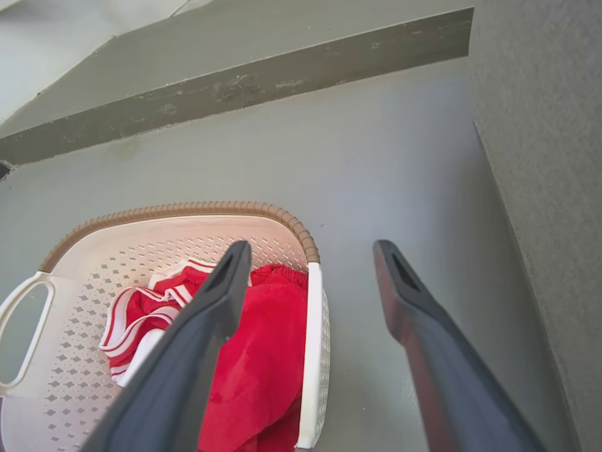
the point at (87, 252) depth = 316 mm
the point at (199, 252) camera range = 338 mm
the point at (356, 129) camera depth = 438 mm
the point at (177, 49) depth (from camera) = 554 mm
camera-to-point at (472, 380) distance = 60 mm
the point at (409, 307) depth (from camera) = 79 mm
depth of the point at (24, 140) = 598 mm
